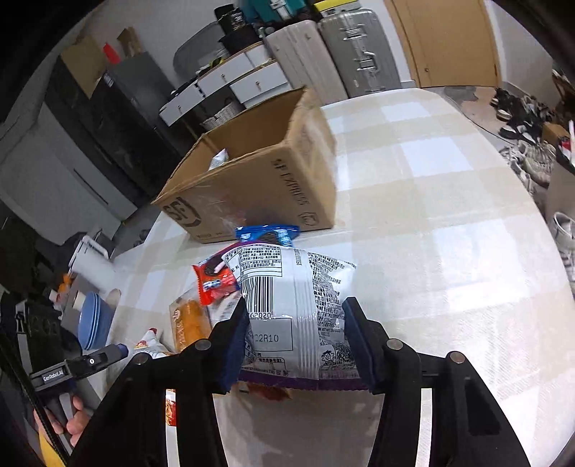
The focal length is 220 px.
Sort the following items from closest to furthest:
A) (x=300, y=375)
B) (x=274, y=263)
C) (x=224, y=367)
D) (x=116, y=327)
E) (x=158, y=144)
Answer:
(x=224, y=367) → (x=300, y=375) → (x=274, y=263) → (x=116, y=327) → (x=158, y=144)

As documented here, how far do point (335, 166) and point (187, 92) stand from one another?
5.564ft

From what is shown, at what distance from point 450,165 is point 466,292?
0.542ft

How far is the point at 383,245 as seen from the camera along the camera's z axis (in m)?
0.197

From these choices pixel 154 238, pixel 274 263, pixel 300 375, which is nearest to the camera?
pixel 300 375

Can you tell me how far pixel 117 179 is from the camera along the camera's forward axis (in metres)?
2.055

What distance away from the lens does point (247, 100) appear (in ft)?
4.311

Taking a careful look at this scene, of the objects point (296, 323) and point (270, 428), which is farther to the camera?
point (270, 428)

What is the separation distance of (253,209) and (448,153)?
0.857 ft

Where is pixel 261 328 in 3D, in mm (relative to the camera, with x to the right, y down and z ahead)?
(-16, 36, 95)

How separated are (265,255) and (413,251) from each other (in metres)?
0.138

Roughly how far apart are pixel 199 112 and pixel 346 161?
186.2 centimetres

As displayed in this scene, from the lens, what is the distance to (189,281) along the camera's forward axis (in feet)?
0.948

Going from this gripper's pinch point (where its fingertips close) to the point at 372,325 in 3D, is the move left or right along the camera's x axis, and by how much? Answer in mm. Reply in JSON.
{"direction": "right", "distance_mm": 31}

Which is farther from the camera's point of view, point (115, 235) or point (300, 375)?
point (115, 235)

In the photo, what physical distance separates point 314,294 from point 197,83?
1.804m

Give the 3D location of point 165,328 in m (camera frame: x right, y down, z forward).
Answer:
(-0.187, 0.112, 0.257)

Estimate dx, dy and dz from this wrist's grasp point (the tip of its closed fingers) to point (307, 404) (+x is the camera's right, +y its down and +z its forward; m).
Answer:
(0.006, 0.087, 0.015)

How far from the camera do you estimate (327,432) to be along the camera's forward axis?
124 mm

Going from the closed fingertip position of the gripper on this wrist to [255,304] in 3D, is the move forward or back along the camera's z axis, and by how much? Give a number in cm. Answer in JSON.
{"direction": "back", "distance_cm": 3.0}

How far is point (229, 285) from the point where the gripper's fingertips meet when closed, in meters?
0.114

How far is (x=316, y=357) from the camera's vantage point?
92 millimetres

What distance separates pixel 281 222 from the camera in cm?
23.6

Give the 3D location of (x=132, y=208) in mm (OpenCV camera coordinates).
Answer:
(-2375, -585, 2486)

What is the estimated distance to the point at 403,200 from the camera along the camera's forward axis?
215 millimetres

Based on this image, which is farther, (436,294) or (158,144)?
(158,144)

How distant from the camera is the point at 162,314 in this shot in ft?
0.902
